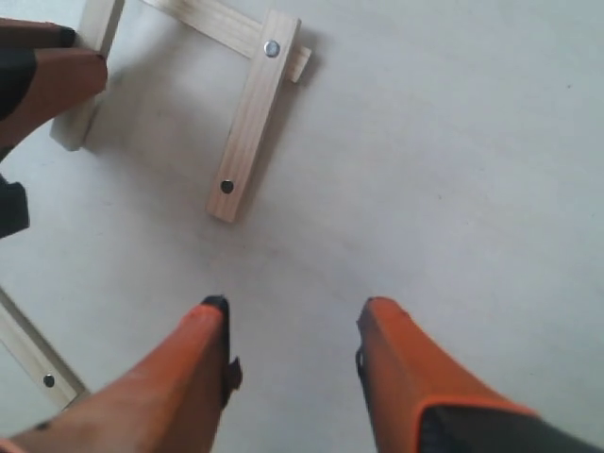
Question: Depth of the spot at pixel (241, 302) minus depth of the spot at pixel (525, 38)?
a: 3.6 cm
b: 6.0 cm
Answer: a

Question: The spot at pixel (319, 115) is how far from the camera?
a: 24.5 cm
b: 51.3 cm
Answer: a

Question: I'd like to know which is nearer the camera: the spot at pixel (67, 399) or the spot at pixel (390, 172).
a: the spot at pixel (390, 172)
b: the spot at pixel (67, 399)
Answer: a

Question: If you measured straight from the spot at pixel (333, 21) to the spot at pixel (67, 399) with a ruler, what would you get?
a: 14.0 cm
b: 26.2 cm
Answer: b

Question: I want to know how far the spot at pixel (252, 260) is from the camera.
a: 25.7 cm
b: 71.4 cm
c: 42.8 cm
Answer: a

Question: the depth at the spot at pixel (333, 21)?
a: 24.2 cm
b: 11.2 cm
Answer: a

